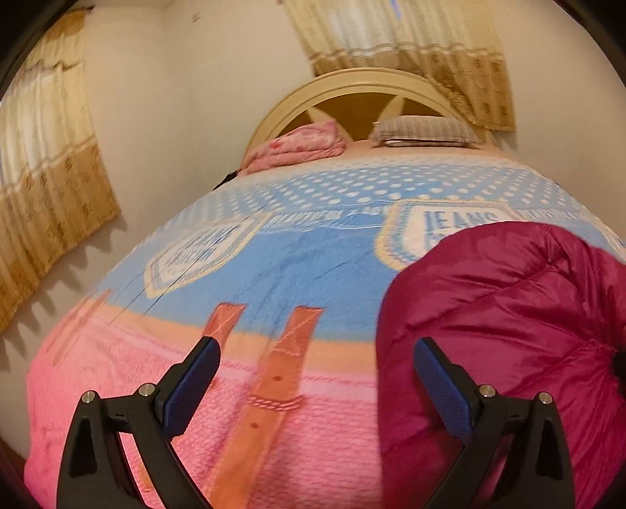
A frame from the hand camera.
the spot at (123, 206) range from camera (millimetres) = 1239
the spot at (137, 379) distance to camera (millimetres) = 232
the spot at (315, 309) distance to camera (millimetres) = 291
